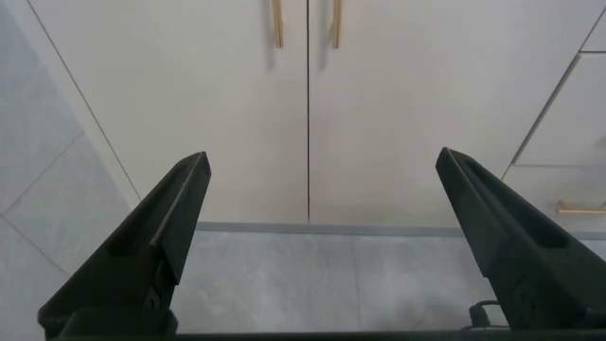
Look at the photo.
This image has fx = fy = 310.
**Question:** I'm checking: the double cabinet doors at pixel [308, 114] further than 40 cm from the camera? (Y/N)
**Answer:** Y

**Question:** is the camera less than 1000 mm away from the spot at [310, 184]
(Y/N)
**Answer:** Y

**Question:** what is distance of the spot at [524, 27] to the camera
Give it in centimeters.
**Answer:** It's 42.0 cm away.

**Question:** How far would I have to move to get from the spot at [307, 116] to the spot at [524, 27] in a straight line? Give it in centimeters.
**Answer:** roughly 34.0 cm

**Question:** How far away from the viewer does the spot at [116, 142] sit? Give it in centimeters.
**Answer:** It's about 60.1 cm away.

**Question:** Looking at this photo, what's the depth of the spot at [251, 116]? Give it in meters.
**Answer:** About 0.545 m.

